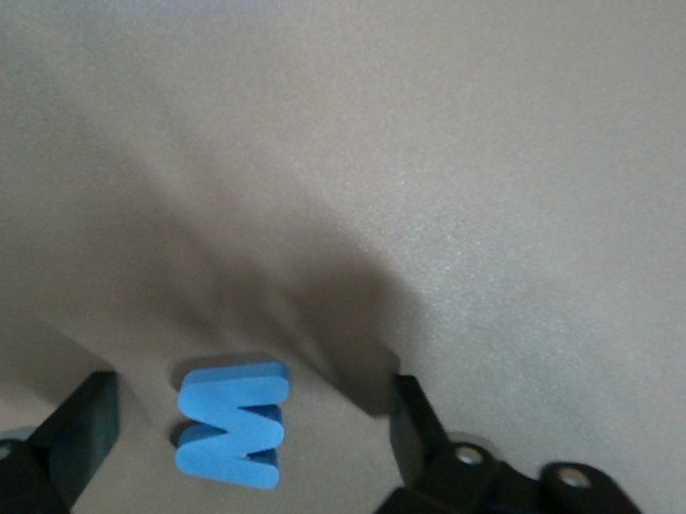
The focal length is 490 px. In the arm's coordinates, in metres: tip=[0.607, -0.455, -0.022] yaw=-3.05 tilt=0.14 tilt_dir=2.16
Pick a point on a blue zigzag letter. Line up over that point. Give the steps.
Blue zigzag letter: at (228, 447)
Where the gripper would land: (256, 401)
Gap right in the image ≈ -0.008 m
Gap up in the image ≈ 0.002 m
Image right, in the arm's axes = (cos(yaw), sin(yaw)) = (cos(-3.05), sin(-3.05)) = (-0.996, -0.091)
Image up, in the arm's axes = (-sin(yaw), cos(yaw)) = (0.091, -0.996)
Move = gap right × image right + gap up × image up = -0.008 × (-0.996, -0.091) + 0.002 × (0.091, -0.996) = (0.008, -0.001) m
Target = tip + move = (0.607, -0.455) + (0.008, -0.001) = (0.615, -0.456) m
Length of the move = √(0.008² + (-0.001)²) = 0.008 m
Lined up already (within 0.02 m)? 0.008 < 0.02, so yes
